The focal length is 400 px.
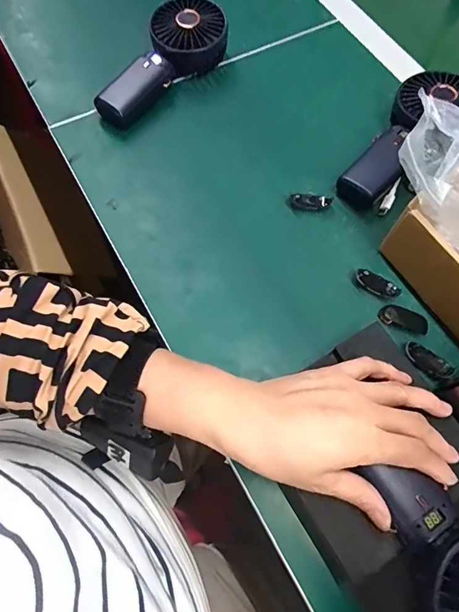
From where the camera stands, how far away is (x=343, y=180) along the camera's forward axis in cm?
41.8

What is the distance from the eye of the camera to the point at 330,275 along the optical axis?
394mm

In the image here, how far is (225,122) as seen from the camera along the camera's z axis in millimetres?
466

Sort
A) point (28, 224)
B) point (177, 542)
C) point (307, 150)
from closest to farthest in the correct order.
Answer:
point (177, 542) → point (307, 150) → point (28, 224)

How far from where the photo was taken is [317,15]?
545 millimetres

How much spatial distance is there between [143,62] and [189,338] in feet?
1.072

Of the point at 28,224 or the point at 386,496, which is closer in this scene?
the point at 386,496

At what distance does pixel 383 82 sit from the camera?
484mm

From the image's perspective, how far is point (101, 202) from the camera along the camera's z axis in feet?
1.384

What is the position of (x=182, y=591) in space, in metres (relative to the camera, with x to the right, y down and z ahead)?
(-0.043, 0.258, 0.370)

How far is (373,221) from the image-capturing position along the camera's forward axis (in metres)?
0.420

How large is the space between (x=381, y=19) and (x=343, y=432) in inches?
50.49

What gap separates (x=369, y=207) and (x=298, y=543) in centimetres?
31.6

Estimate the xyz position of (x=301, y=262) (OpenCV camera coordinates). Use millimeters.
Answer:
(71, -43, 399)

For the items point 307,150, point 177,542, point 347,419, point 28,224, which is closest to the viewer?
point 347,419

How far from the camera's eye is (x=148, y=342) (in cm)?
29.6

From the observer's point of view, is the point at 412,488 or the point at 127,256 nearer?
the point at 412,488

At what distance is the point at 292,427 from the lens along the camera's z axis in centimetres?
26.0

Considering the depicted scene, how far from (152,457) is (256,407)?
97 millimetres

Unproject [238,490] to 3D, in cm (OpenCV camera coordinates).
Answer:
(1.6, 35.9, 79.7)

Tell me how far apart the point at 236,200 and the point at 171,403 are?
242 millimetres

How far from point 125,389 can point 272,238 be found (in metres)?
0.217

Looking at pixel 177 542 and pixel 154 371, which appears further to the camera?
pixel 177 542
